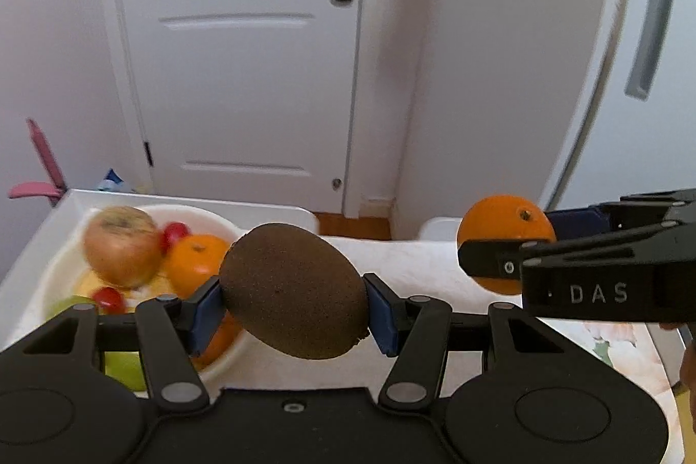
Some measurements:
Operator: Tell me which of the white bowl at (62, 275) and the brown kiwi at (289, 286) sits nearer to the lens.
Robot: the brown kiwi
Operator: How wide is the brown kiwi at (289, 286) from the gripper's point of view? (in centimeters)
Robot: 5.9 centimeters
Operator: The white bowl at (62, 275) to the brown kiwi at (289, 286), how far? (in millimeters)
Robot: 278 millimeters
